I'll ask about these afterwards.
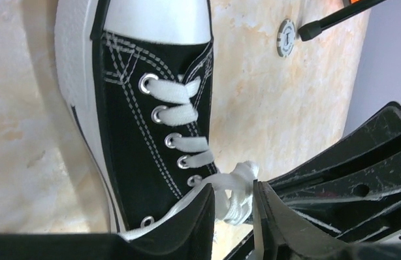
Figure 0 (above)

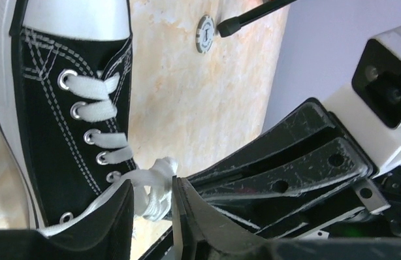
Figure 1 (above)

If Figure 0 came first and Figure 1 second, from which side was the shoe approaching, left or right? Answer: right
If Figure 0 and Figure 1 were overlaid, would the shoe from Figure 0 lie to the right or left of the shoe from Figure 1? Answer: right
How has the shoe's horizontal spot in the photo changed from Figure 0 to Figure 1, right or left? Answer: left
